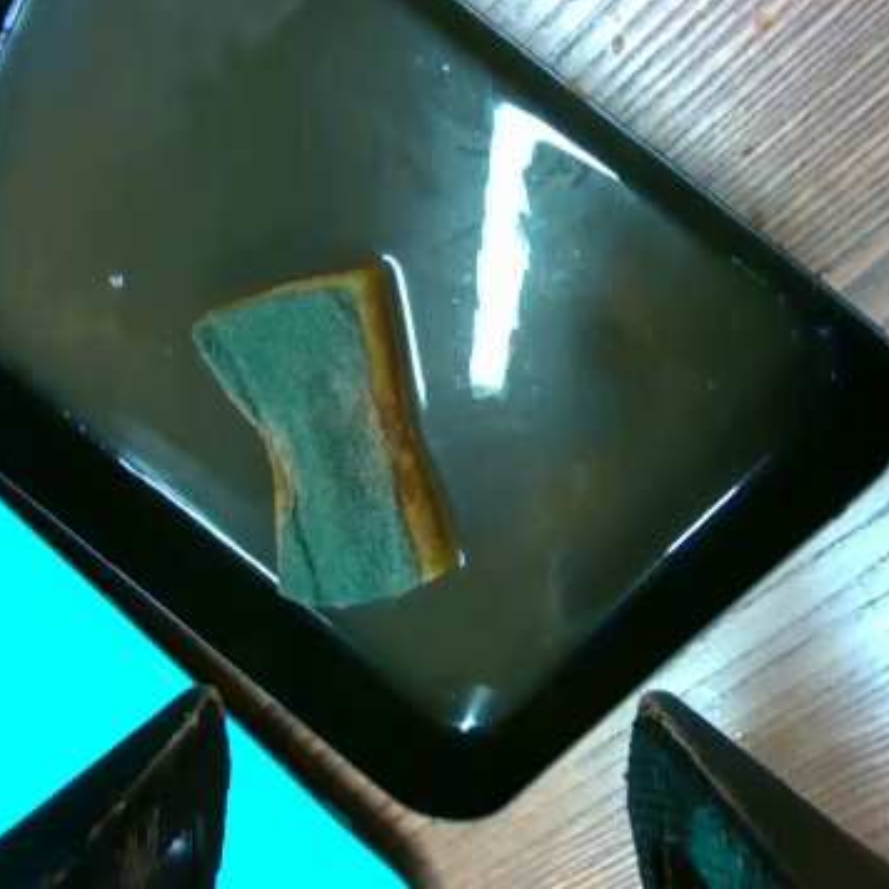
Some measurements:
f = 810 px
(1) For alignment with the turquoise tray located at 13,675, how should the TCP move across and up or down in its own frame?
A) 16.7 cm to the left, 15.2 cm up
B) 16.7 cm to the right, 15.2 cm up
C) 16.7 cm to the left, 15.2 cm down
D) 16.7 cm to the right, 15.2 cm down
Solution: C)
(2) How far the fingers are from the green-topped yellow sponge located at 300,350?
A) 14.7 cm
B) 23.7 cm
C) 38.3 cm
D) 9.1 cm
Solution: A)
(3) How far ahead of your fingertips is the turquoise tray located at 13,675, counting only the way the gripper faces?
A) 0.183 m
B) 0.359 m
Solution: A)
